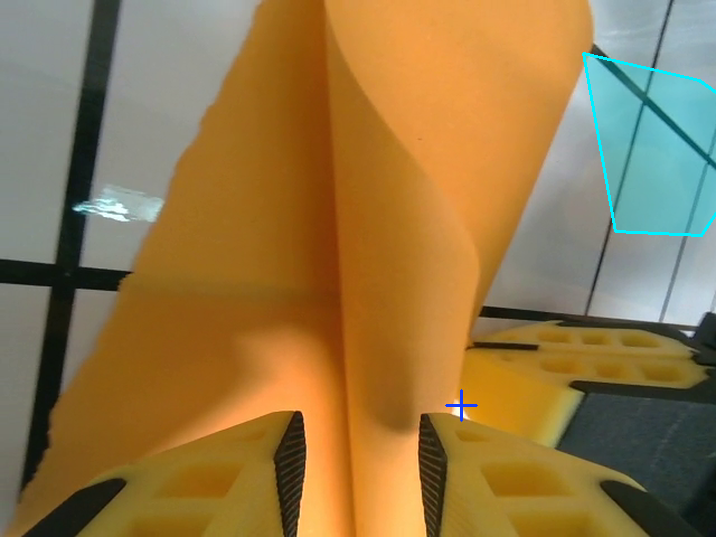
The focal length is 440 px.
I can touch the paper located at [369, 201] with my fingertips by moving 0.2 centimetres right, 4.0 centimetres up and 3.3 centimetres forward.
